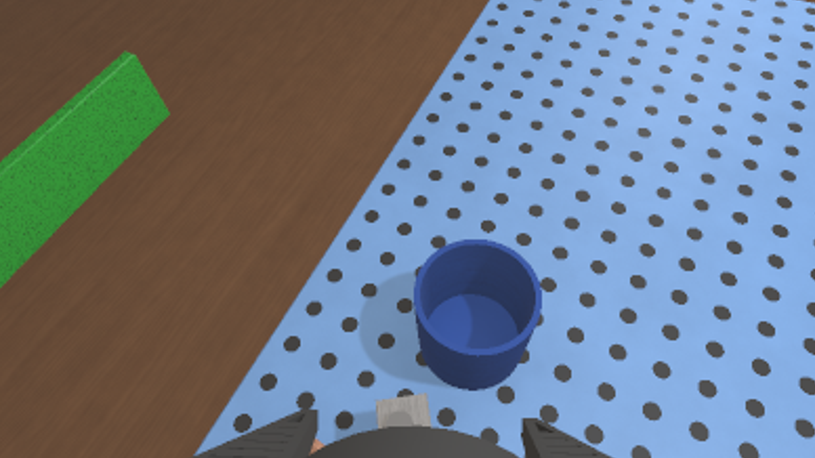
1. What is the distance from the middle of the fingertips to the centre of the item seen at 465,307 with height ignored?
~13.0 centimeters.
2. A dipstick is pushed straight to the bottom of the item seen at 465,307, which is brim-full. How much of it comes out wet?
~8.3 centimeters.
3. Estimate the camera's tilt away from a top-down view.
~33 deg.
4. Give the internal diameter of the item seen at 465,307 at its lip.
~8.1 centimeters.
